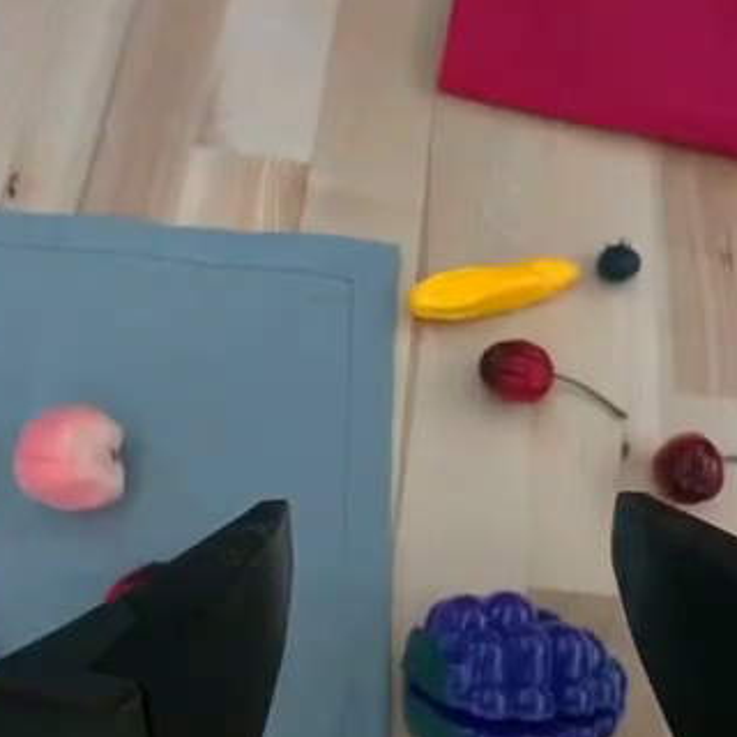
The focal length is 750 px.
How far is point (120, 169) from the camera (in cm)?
27.1
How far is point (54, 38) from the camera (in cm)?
28.7
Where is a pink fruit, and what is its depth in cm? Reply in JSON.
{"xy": [67, 450], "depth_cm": 20.9}
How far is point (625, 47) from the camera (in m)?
0.308
